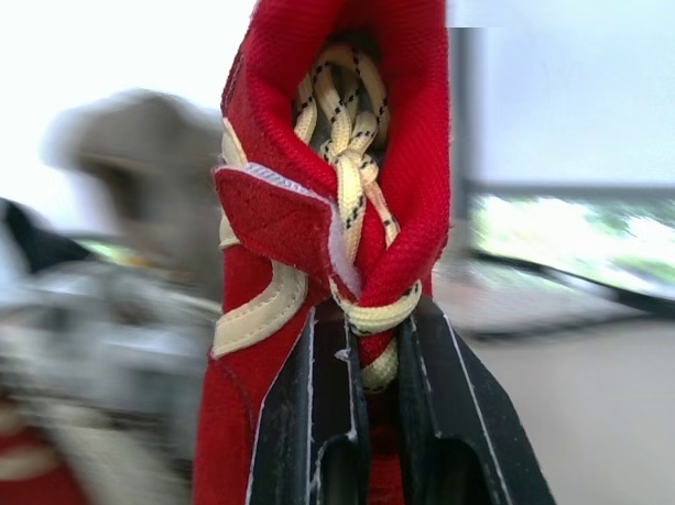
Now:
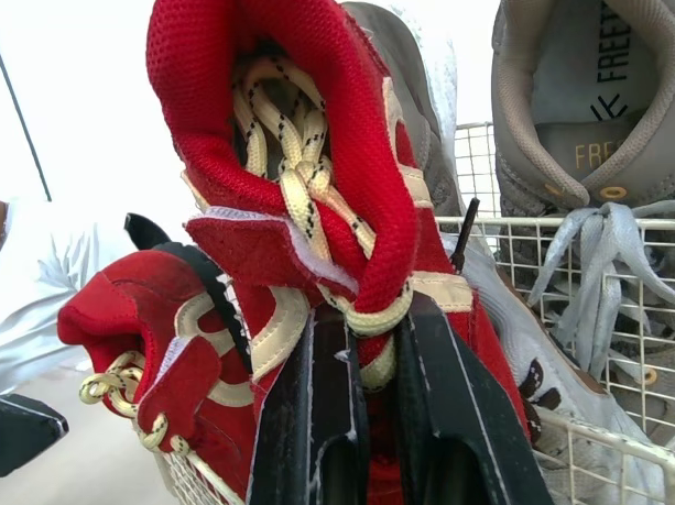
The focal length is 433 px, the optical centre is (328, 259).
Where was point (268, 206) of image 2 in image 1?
moved
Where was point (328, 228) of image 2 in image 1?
moved
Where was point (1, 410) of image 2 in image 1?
out of view
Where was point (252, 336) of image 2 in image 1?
on the gripper
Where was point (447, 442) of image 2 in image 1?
on the gripper
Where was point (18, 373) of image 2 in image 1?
out of view
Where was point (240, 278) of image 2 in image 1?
on the gripper
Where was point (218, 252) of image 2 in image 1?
on the gripper
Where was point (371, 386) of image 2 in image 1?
on the gripper
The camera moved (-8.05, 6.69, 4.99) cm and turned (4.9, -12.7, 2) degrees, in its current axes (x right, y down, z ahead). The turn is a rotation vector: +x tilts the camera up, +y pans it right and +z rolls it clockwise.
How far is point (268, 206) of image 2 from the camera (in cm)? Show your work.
Same point in image 1: it moved, so can't triangulate
Depth ≈ 8.1 cm
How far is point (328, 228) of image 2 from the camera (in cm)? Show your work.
Same point in image 1: it moved, so can't triangulate
Depth ≈ 7.7 cm
